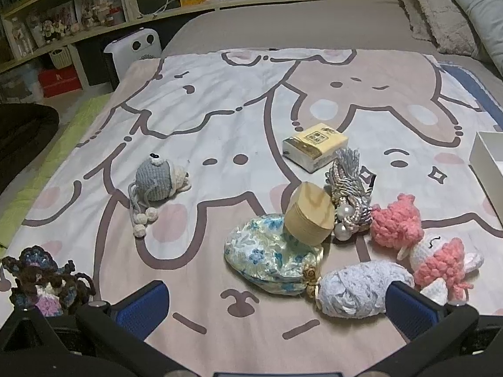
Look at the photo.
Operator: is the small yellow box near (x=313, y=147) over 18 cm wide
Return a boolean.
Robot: false
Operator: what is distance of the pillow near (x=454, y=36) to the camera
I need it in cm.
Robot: ~72.9 cm
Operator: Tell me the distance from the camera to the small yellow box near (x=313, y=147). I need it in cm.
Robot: ~41.2 cm
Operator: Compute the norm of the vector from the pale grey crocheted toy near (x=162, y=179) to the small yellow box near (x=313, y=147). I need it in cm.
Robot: ~19.1 cm
